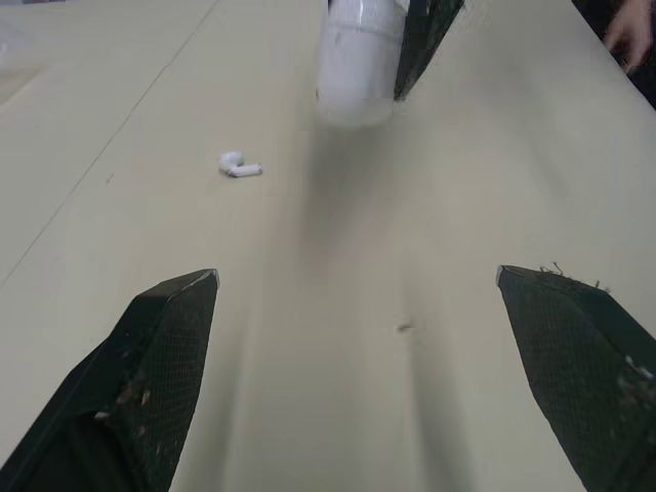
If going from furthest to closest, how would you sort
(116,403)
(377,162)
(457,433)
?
1. (377,162)
2. (457,433)
3. (116,403)

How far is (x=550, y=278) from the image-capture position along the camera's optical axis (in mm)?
82

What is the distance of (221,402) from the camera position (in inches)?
6.66

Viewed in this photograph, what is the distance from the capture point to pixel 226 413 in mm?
166

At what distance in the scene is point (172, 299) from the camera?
0.07 metres

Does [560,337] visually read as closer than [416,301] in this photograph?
Yes

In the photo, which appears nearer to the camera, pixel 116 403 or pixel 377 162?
pixel 116 403

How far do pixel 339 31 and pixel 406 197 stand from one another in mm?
113

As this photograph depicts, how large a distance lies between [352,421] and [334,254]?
85mm

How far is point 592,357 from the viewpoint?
0.07 meters

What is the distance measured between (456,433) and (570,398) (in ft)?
0.29

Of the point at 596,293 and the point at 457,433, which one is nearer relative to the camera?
the point at 596,293

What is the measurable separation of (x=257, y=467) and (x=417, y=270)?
112 millimetres

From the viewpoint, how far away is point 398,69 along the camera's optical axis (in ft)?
0.44

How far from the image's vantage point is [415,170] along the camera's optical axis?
0.24 meters

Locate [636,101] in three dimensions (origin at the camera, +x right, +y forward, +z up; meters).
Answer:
(0.204, 0.262, 0.097)

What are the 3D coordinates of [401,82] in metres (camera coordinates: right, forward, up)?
(0.025, 0.136, 0.056)

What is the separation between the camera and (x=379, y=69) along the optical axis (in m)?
0.13

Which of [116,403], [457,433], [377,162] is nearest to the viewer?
[116,403]

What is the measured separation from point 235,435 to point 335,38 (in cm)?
15.3

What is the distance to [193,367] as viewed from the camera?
0.08 m

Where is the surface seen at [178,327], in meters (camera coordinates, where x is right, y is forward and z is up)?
(-0.028, 0.076, -0.015)
